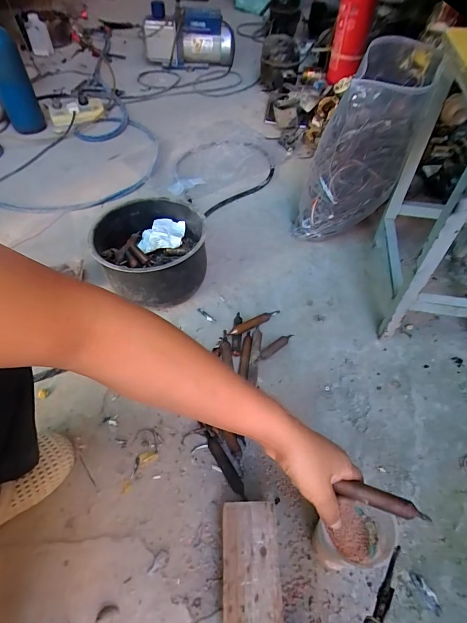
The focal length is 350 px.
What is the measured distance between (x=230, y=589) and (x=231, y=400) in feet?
0.89

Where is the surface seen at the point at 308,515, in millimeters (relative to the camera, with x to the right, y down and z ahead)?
(114, 308, 530)

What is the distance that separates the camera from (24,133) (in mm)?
1211

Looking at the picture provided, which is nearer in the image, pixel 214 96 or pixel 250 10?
pixel 214 96

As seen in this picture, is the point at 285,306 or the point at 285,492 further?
the point at 285,306

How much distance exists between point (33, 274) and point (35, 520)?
1.490 ft

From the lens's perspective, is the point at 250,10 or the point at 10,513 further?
the point at 250,10

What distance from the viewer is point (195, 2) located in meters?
1.46

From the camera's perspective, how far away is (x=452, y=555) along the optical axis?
49.8 cm

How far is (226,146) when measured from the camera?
3.840ft

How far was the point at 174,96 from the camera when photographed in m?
1.43

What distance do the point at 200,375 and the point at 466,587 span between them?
498 mm

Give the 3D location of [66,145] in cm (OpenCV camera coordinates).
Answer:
(-55.3, -54.8, 116.3)

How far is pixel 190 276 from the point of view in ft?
2.29

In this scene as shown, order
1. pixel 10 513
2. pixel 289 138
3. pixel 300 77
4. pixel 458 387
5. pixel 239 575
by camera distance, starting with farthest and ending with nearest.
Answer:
1. pixel 300 77
2. pixel 289 138
3. pixel 458 387
4. pixel 10 513
5. pixel 239 575

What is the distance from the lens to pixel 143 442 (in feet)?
1.94

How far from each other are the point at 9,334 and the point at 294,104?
50.54 inches

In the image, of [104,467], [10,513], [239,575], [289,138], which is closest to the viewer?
[239,575]

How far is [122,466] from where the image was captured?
564mm

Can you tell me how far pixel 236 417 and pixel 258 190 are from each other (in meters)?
0.82

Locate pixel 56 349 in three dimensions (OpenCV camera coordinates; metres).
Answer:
(-0.128, 0.028, 0.254)

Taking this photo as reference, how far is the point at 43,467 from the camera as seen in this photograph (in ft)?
1.69

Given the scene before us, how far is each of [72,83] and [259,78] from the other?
76.9 cm
